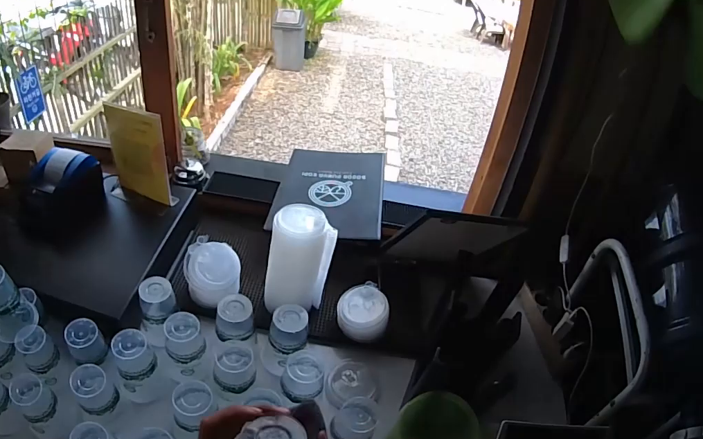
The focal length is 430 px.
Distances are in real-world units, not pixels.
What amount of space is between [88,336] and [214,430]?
38.0 centimetres

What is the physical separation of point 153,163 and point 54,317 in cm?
36.9

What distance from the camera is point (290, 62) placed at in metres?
4.54

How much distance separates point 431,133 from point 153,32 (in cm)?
336.3

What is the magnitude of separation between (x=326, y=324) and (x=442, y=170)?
286.9cm

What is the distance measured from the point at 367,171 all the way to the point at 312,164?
14.4 centimetres

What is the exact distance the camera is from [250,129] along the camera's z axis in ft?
11.24

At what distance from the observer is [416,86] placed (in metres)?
4.68

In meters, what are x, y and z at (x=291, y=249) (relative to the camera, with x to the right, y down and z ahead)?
(-0.098, 0.049, 0.697)

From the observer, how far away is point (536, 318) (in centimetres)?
85.6

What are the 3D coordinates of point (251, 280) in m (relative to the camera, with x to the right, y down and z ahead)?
(-0.195, 0.121, 0.820)

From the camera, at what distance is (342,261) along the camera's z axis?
0.87 metres

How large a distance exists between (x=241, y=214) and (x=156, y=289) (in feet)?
1.07

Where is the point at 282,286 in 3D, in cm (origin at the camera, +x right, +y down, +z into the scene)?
(-11.9, 11.8, 74.2)

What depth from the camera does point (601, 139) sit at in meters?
0.71

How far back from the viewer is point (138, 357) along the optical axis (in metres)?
0.56

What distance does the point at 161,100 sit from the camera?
86.1 centimetres

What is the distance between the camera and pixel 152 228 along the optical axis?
0.85 meters
